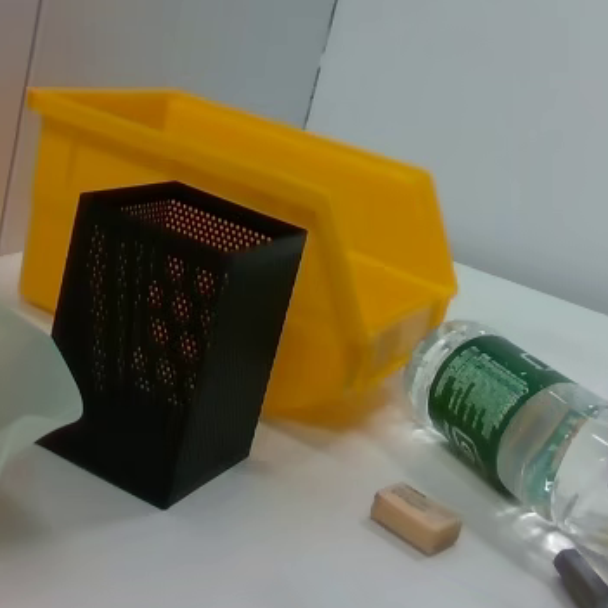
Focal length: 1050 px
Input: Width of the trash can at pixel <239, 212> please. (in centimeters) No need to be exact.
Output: 10 cm.
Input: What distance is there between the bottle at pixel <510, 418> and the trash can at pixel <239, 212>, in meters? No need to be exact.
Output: 0.15 m.
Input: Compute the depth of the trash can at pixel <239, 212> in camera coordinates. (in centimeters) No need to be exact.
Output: 46 cm.
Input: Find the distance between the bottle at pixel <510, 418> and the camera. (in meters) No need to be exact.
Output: 0.48 m.
